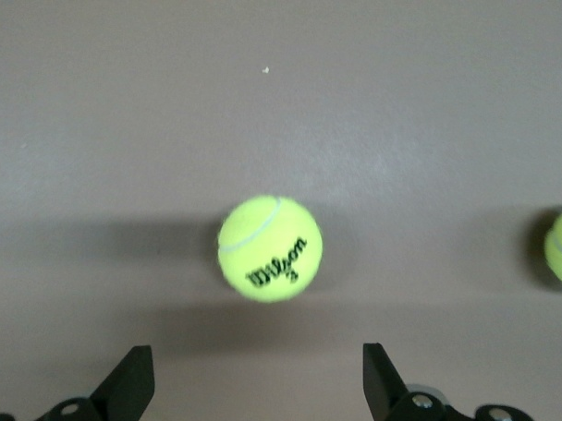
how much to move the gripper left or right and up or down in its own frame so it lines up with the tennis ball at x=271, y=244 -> Right 0.5 cm and up 4.1 cm.
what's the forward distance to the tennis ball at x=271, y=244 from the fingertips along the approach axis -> 5.5 cm.
